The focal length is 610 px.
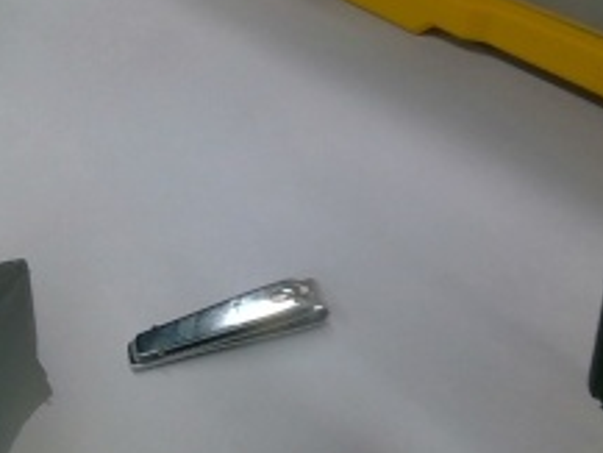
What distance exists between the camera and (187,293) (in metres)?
0.183

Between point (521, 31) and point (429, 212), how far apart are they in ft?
0.302

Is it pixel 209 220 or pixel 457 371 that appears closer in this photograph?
pixel 457 371

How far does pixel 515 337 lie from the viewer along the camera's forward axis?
0.174 metres

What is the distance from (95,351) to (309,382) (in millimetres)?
62

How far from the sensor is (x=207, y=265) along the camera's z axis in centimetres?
19.0

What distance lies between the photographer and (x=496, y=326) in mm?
177

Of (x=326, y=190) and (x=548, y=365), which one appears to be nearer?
(x=548, y=365)

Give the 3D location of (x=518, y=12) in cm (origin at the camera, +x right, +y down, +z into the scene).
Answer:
(8.5, -8.4, 24.6)

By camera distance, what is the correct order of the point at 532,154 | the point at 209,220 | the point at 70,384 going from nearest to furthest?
the point at 70,384 < the point at 209,220 < the point at 532,154

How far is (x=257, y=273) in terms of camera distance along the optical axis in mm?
188

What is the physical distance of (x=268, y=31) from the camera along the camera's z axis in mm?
283

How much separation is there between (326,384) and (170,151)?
11.0 cm

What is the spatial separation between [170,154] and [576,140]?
15.1 cm

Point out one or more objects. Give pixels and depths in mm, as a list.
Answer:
- clipper [226,320]: 170 mm

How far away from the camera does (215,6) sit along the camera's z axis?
29.9 centimetres

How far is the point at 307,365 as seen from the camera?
16.7 cm

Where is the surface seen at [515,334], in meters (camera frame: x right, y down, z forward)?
(0.060, 0.031, 0.175)
